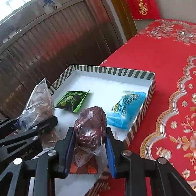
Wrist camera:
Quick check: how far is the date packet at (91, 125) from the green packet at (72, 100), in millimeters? 134
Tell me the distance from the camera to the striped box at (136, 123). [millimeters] 150
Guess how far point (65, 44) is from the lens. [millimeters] 449
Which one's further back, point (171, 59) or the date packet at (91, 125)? point (171, 59)
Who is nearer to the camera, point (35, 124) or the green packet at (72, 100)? point (35, 124)
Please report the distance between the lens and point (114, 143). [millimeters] 93
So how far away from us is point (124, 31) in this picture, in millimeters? 577
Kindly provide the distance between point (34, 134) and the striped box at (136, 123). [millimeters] 132
